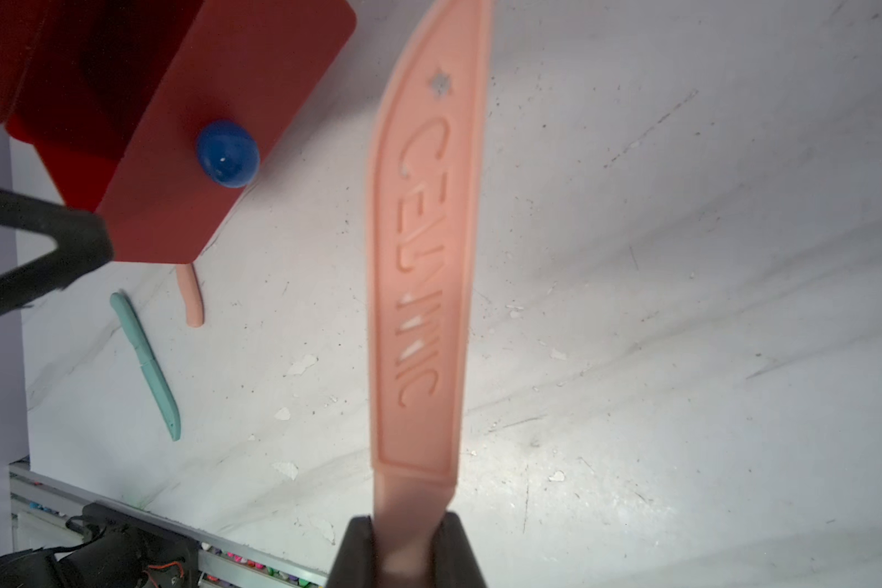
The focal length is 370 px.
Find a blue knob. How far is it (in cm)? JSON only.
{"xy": [227, 149], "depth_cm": 18.8}
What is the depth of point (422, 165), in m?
0.07
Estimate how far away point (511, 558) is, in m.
0.26
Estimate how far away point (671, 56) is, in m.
0.21
